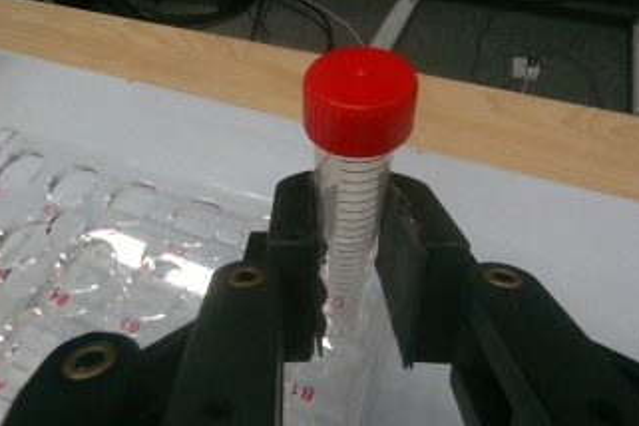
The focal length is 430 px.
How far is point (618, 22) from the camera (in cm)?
142.1
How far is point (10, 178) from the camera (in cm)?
15.0
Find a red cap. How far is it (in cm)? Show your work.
Position in the image: (361, 82)
Edges: (360, 48), (360, 156)
Size in the image = 156 - 48 = 108 px
True size ~ 1.7 cm
Distance from the camera = focal length * true size / size in the image = 430 * 1.7 / 108 = 6.8 cm
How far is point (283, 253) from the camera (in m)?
0.07
